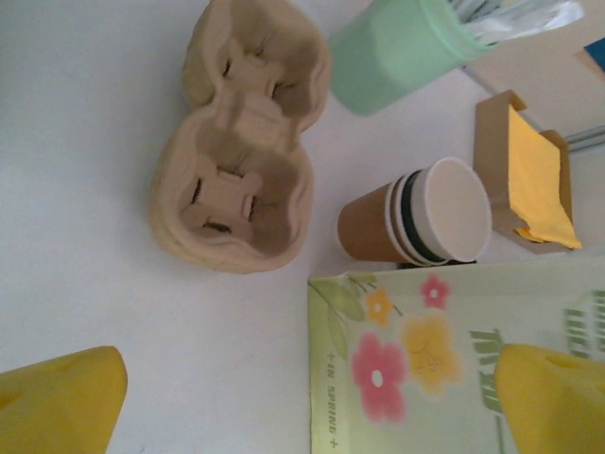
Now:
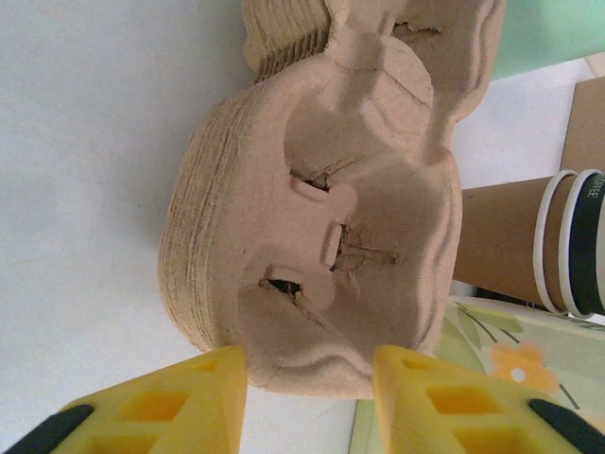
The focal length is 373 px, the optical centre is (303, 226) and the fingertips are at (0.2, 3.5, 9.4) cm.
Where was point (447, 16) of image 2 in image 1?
[299, 76]
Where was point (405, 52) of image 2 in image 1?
[260, 97]
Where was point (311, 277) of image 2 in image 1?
[236, 224]
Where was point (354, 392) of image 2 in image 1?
[246, 260]
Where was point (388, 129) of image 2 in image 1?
[253, 134]
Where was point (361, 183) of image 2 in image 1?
[261, 170]
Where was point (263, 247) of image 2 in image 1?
[203, 207]
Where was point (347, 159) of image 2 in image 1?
[242, 154]
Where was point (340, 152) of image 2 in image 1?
[237, 151]
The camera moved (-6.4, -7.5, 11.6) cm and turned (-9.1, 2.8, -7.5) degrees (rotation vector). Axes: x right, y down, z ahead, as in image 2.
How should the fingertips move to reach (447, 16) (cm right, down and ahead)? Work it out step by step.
Same point in image 1: (299, 76)
Lens distortion: small
Without the rotation = (299, 76) rotated by (9.1, -2.8, 7.5) degrees = (305, 1)
Disparity in x = 305 - 447 = -142 px
Pixels from centre = 305 - 303 = 2 px
Depth = (focal length * move right - pixels from centre * move ahead) / disparity = (373 * (-6.4) - 2 * 11.6) / (-142) = (-2387.2 - 23.2) / (-142) = -2410.4 / (-142) = 17.0 cm
Right of the camera ~ 6.7 cm
Down from the camera ~ -9.7 cm
From the fingertips = (right, down, depth) - fingertips = (6.7, -9.7, 17.0) - (0.2, 3.5, 9.4) = (6.5, -13.2, 7.6) cm
Between the fingers? no
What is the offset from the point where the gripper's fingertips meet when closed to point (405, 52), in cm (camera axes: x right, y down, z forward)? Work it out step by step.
Same point in image 1: (260, 97)
Lens distortion: small
Without the rotation = (260, 97) rotated by (9.1, -2.8, 7.5) degrees = (260, 19)
Disparity in x = 260 - 405 = -145 px
Pixels from centre = 260 - 303 = -43 px
Depth = (focal length * move right - pixels from centre * move ahead) / disparity = (373 * (-6.4) - (-43) * 11.6) / (-145) = (-2387.2 - (-498.8)) / (-145) = -1888.4 / (-145) = 13.0 cm
Right of the camera = (x - centre x) * depth / focal length = (405 - 303) * 13.0 / 373 = 3.6 cm
Down from the camera = (y - centre y) * depth / focal length = (52 - 226) * 13.0 / 373 = -6.1 cm
From the fingertips = (right, down, depth) - fingertips = (3.6, -6.1, 13.0) - (0.2, 3.5, 9.4) = (3.4, -9.6, 3.6) cm
Between the fingers? no
